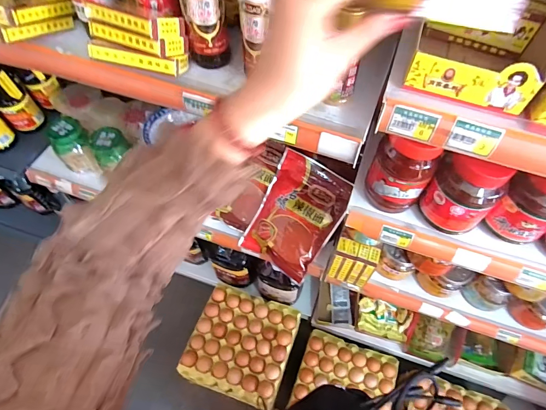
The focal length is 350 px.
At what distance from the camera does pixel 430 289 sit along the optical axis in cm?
81.4

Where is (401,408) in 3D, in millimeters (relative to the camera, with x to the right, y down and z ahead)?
(399, 631, 1027)

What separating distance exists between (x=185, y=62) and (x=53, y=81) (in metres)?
0.809

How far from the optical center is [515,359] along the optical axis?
1.100 m

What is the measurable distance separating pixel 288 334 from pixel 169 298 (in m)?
0.584

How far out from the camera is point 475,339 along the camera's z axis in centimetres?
118.1

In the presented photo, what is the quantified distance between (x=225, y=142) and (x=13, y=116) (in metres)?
1.074

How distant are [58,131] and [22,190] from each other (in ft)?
2.120

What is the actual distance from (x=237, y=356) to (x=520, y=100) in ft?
3.200

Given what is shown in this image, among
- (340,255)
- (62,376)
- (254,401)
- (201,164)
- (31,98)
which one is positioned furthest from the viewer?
(31,98)

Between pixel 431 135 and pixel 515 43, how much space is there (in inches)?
6.22

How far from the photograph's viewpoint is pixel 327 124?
46.5 centimetres

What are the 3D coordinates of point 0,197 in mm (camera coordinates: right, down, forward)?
(-1090, -26, 1484)

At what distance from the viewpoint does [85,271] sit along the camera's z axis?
264mm

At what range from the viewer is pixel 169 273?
0.313 m

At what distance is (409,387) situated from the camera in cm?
106.2

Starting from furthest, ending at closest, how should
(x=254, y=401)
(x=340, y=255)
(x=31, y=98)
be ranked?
(x=31, y=98) → (x=254, y=401) → (x=340, y=255)

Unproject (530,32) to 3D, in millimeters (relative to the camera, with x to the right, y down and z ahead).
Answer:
(303, -202, 393)

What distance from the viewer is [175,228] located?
287mm

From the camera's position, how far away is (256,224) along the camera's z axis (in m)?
0.885

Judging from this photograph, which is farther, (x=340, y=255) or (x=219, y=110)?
(x=340, y=255)

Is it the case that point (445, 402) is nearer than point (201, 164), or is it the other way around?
point (201, 164)
